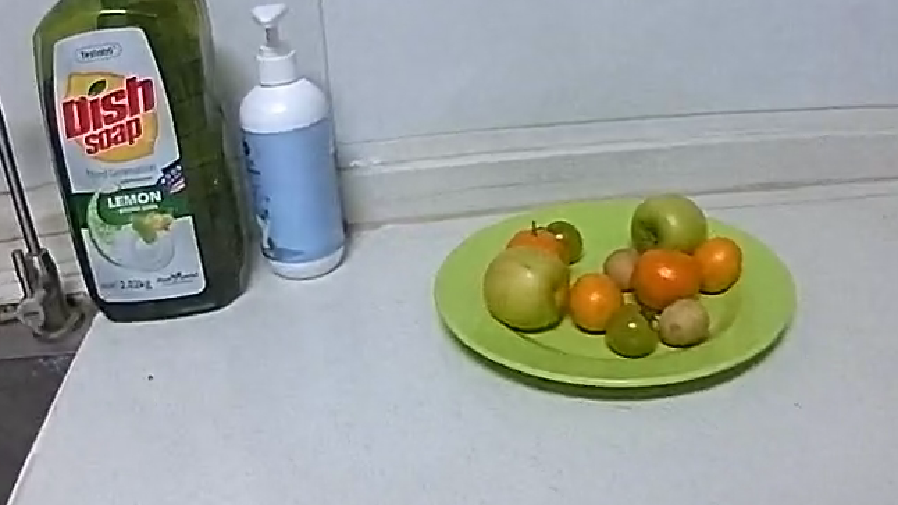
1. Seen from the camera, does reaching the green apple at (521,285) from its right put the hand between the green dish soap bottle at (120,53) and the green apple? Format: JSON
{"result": "no"}
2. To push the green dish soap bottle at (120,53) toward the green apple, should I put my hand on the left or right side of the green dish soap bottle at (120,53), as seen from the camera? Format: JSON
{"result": "left"}
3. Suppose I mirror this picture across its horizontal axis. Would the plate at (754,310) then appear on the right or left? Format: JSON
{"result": "right"}
